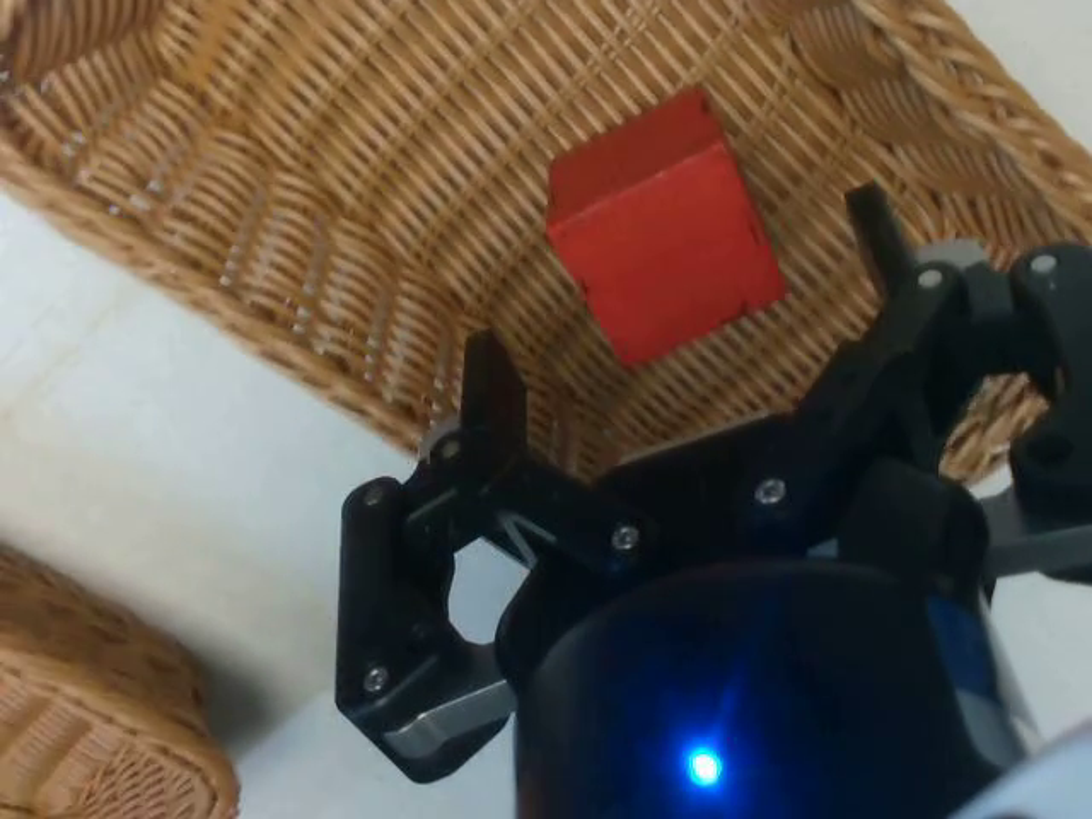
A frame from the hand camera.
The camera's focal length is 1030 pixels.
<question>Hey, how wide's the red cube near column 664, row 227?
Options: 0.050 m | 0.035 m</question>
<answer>0.050 m</answer>
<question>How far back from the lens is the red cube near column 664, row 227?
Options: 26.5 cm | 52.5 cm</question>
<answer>26.5 cm</answer>
